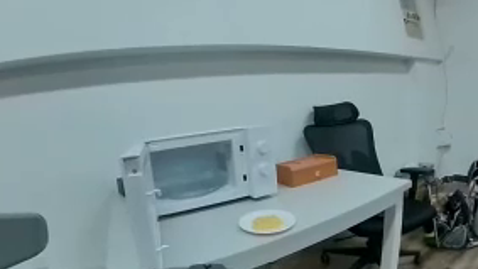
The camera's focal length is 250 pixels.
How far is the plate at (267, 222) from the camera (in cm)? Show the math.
True span ≈ 15.1 cm
Edges: (239, 222), (294, 222)
Apparent span = 294 − 239 = 55 px
Depth = focal length × true span ÷ apparent span = 250 × 15.1 ÷ 55 = 68.6 cm
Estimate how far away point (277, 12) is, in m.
1.57
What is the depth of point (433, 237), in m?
1.37
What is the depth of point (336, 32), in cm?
174.2
